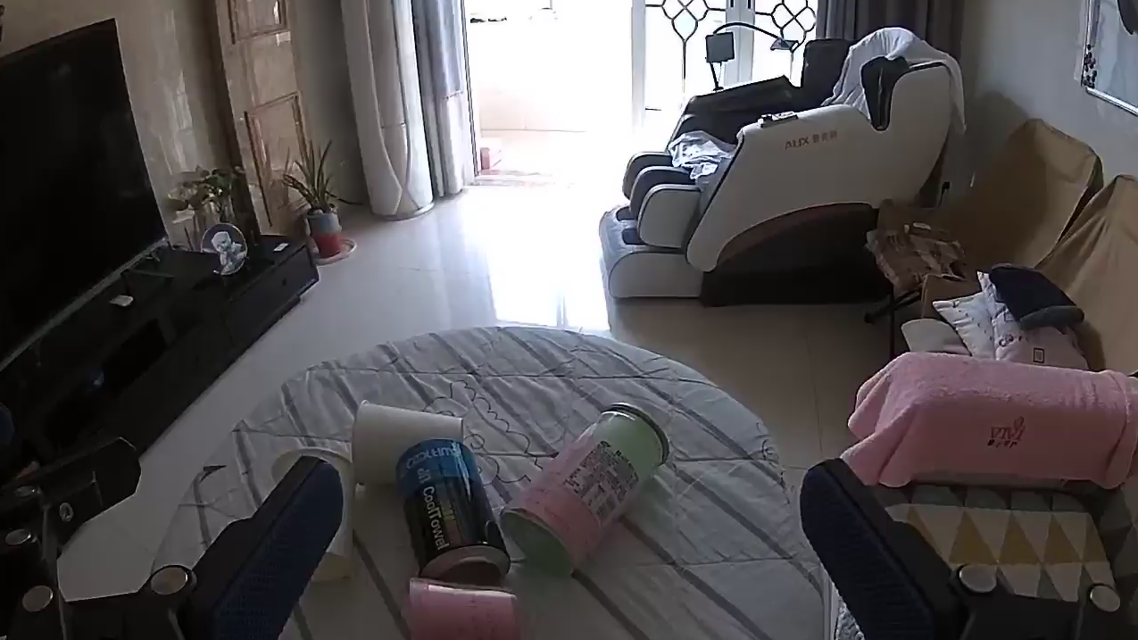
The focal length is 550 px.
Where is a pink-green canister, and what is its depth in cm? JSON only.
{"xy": [560, 516], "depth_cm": 35.0}
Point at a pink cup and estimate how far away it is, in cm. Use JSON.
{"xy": [461, 628], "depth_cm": 28.2}
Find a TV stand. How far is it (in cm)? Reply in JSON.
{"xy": [113, 371], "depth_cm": 131.2}
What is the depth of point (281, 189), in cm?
225.2
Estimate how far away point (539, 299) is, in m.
2.055
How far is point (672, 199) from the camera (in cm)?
182.2
